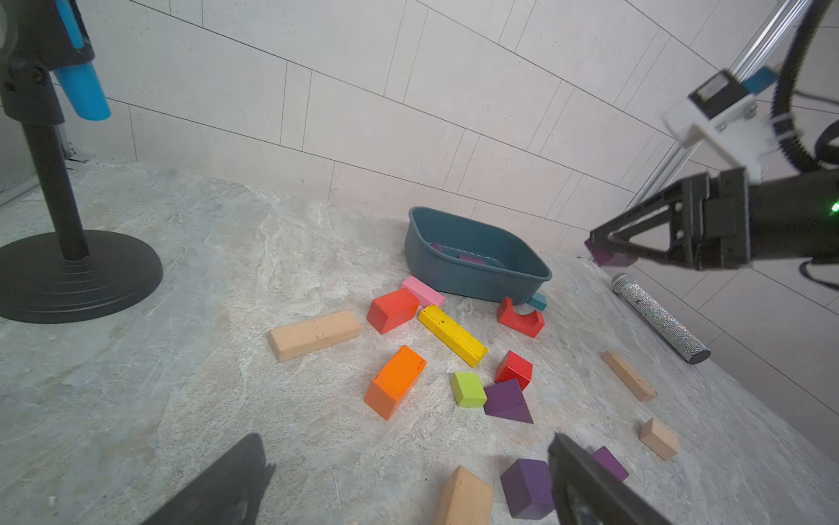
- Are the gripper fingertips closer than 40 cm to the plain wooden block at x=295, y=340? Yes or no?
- yes
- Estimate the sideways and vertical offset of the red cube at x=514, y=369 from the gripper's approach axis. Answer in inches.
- right: 4.9 in / down: 6.6 in
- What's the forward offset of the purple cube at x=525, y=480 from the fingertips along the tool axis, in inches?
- 3.2 in
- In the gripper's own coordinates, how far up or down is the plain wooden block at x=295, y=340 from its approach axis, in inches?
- down: 3.9 in
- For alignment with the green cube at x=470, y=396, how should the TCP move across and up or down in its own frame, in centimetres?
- right: 6.4 cm / down: 16.2 cm
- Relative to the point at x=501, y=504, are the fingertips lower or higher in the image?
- higher
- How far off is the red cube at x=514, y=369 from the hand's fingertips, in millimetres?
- 290 mm
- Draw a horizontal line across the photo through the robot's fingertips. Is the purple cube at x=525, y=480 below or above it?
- below
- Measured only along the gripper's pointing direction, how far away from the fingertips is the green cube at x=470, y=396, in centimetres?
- 15.8 cm
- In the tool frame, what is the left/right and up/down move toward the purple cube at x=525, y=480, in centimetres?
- right: 9.6 cm / down: 16.5 cm
